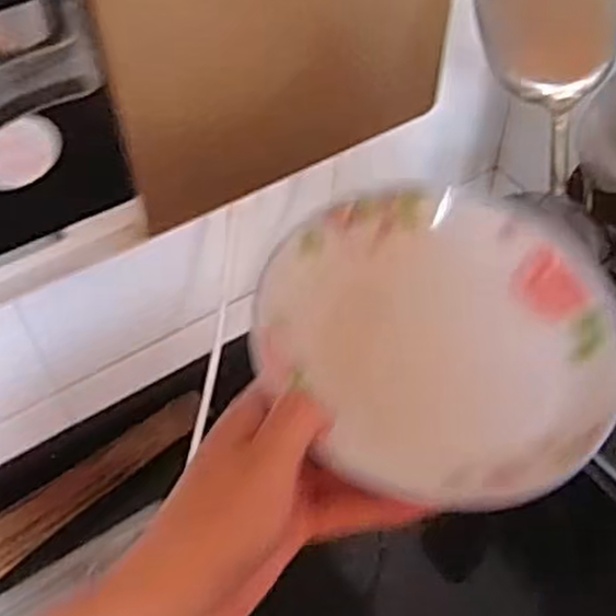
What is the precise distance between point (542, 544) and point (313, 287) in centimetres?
83.2

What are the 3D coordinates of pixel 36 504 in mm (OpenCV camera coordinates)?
(-267, 196, 810)

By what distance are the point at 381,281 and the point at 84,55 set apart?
193mm

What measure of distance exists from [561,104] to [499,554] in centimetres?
73.1

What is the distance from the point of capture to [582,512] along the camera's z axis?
3.437 feet

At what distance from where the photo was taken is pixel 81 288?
778mm

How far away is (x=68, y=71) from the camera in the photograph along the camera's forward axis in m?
0.284

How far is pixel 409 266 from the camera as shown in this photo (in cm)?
42.4

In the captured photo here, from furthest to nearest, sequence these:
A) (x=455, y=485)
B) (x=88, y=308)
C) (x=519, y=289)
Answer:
1. (x=88, y=308)
2. (x=519, y=289)
3. (x=455, y=485)

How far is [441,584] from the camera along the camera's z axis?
116.3cm

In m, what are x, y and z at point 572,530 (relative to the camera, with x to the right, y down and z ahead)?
(0.367, 0.308, 1.060)

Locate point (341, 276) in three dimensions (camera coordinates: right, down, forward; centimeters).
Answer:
(1.8, -1.7, 41.7)

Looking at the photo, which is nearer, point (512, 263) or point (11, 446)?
point (512, 263)

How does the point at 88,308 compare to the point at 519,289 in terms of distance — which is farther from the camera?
the point at 88,308

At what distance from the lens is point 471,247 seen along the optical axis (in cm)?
42.5

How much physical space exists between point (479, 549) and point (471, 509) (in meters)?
0.864

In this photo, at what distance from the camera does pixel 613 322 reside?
15.08 inches

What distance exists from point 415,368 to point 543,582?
83.1 centimetres

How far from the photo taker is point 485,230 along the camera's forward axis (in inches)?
16.71

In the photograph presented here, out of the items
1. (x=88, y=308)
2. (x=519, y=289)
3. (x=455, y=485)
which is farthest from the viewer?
(x=88, y=308)

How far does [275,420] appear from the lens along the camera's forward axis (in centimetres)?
32.7

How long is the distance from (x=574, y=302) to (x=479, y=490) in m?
0.120

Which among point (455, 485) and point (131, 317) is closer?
point (455, 485)
